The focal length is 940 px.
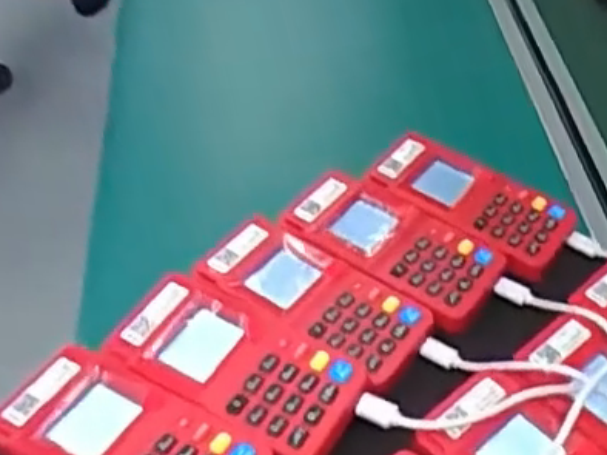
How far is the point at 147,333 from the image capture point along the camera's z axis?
0.459 m

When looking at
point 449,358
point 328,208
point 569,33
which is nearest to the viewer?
point 449,358

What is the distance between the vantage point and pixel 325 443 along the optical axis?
0.416m

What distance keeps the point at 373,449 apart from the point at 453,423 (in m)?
0.039

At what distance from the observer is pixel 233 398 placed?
0.428 metres

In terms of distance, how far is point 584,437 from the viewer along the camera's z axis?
422 mm

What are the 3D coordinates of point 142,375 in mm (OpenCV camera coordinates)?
(-74, 68, 437)

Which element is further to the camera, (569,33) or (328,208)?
(569,33)

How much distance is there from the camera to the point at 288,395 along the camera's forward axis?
16.87 inches

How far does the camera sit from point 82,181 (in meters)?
1.454

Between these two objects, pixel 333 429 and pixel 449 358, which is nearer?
pixel 333 429

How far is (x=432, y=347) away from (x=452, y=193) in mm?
110

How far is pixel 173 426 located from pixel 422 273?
16.0 cm

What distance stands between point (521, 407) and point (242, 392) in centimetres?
13.1

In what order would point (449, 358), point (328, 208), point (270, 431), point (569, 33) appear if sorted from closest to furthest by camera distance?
point (270, 431)
point (449, 358)
point (328, 208)
point (569, 33)

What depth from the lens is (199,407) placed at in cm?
42.5

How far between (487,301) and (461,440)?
3.93 inches

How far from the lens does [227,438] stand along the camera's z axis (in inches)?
16.20

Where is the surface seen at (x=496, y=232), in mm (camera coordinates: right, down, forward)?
(109, 3, 526)

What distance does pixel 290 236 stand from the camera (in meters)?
0.501

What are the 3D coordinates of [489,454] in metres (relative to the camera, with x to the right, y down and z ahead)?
(0.084, 0.103, 0.424)

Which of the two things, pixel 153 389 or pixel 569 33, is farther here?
pixel 569 33

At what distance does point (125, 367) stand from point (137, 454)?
48mm
